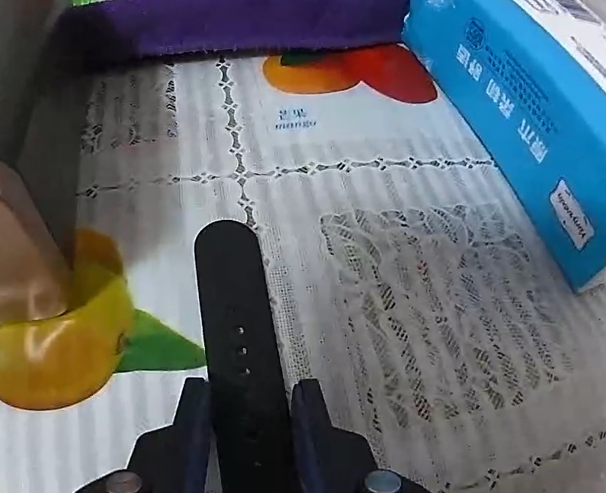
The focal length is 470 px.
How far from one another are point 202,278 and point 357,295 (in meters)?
0.048

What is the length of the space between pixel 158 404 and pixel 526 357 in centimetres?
11.5

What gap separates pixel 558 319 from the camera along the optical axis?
5.86 inches

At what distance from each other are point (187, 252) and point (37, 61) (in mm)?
78

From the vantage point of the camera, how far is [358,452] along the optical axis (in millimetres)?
89

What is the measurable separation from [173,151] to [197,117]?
21 mm

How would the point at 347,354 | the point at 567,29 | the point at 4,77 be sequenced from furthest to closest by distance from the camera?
the point at 567,29, the point at 347,354, the point at 4,77

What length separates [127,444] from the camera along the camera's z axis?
0.364 ft

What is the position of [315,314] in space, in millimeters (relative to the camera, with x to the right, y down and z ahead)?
(4, 20, 140)

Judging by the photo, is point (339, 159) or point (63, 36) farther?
point (339, 159)

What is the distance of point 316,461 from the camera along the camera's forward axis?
85 mm

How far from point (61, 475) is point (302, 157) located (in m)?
0.137

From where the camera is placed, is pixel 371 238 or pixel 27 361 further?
pixel 371 238

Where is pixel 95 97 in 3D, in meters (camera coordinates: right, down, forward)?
(-0.091, -0.068, 0.188)

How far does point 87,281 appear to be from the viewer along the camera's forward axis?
0.138m

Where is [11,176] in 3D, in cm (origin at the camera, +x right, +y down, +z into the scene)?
(-6.6, -1.7, 9.1)

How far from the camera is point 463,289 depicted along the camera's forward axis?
5.96 inches

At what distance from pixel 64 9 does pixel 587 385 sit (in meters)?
0.230

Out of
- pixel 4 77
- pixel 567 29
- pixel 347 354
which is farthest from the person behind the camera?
pixel 567 29

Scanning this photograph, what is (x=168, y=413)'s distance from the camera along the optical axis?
11.8 centimetres

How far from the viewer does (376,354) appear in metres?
0.135

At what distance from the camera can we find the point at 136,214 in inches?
6.08
